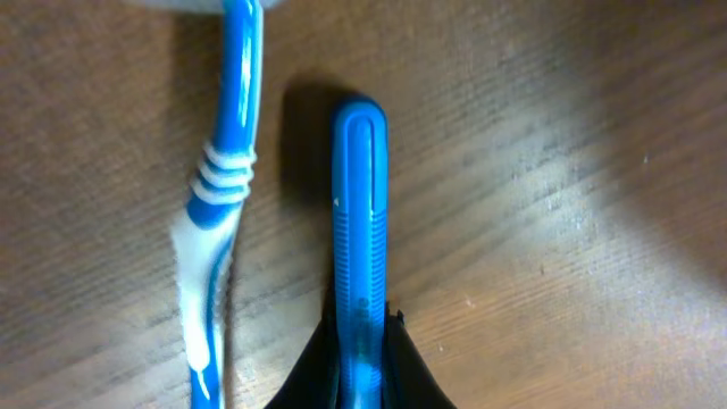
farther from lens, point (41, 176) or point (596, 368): Point (596, 368).
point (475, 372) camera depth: 11.3 centimeters.
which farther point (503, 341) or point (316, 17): Point (503, 341).
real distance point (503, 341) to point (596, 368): 4.1 centimeters.
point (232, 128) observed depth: 6.8 centimeters.
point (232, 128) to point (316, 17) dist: 2.5 centimeters.
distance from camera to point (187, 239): 7.8 centimeters.
